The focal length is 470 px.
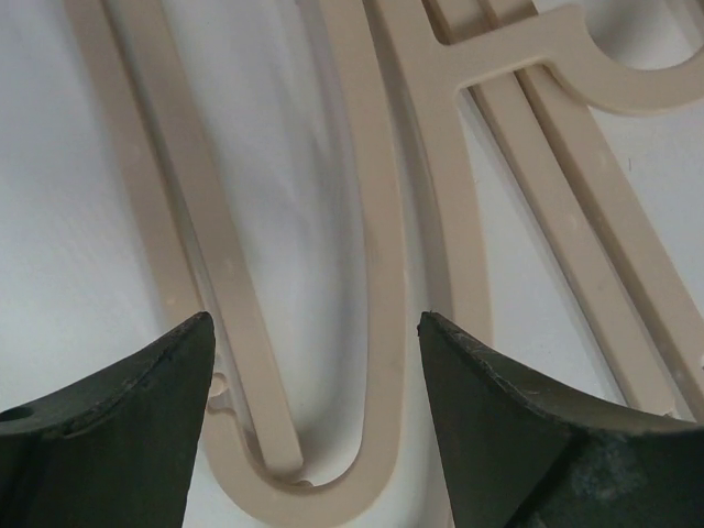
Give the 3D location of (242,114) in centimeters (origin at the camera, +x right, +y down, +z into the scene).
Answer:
(-4.6, -6.3, 19.6)

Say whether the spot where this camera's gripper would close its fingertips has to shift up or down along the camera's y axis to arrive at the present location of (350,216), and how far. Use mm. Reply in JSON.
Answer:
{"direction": "up", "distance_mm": 38}

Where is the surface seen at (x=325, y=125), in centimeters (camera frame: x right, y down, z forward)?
(-1.2, -5.8, 19.8)

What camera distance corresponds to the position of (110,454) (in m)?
0.074

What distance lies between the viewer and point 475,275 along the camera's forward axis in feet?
0.651

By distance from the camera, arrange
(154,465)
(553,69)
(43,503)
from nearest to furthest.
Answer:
(43,503) → (154,465) → (553,69)

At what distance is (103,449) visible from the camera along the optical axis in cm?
7.2

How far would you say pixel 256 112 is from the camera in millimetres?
196

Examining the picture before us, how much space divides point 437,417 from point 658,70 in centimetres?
16.0

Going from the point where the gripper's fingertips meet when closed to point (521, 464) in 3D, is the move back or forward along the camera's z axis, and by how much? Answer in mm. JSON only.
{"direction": "back", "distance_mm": 73}

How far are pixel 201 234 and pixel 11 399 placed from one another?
4.51 inches

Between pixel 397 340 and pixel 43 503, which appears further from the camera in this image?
pixel 397 340

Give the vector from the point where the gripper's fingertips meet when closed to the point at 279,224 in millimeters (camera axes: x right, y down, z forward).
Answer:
(-19, -35, 51)

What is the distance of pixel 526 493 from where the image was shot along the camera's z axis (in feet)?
0.244

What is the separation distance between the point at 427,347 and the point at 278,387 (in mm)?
86

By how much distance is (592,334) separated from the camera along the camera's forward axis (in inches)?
8.17

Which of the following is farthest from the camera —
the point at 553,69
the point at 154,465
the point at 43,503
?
the point at 553,69

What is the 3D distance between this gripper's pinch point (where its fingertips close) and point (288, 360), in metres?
0.061

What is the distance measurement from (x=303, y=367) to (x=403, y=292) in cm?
5.5

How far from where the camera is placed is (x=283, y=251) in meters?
0.201

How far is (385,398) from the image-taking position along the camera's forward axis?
0.648 feet

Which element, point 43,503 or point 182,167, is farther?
point 182,167

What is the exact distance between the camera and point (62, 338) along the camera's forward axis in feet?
0.651

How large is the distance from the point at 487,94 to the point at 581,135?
42 mm

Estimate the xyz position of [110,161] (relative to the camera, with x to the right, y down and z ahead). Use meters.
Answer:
(-0.103, -0.044, 0.195)

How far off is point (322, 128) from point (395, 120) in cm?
3.0

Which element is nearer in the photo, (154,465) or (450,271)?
(154,465)
